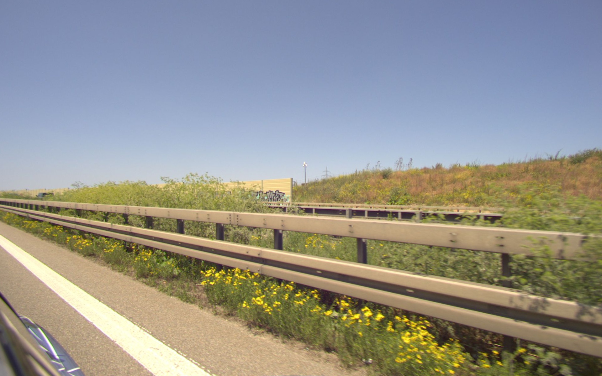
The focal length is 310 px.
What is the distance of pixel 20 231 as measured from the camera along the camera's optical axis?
1223 centimetres

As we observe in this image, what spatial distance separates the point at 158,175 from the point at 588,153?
35.2 meters

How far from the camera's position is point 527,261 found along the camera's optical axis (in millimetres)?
2390

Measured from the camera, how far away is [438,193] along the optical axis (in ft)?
93.3

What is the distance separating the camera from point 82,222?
28.1ft

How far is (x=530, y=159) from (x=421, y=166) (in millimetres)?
9951

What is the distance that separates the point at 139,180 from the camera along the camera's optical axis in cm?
1049

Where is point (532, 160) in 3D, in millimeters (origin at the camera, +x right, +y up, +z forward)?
(23065, 2532, 30550)

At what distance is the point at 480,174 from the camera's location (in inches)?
1169

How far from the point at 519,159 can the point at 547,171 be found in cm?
527

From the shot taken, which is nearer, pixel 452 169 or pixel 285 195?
pixel 285 195

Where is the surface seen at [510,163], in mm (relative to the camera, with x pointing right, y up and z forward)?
(20940, 2217, 30553)

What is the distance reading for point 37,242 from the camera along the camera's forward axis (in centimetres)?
930

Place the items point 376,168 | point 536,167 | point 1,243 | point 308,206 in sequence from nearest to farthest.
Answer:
1. point 308,206
2. point 1,243
3. point 536,167
4. point 376,168

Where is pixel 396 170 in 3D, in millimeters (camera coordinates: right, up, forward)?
(11887, 1883, 37145)

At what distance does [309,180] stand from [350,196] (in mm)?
10708

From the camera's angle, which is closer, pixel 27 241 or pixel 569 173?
pixel 27 241

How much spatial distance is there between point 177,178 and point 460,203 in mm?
25152

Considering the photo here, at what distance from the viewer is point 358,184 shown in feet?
119

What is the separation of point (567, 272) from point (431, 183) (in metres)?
31.6

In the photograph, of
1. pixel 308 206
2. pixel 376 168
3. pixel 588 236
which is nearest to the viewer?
pixel 588 236

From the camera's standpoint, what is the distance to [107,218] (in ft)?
27.8

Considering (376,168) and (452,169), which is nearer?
(452,169)
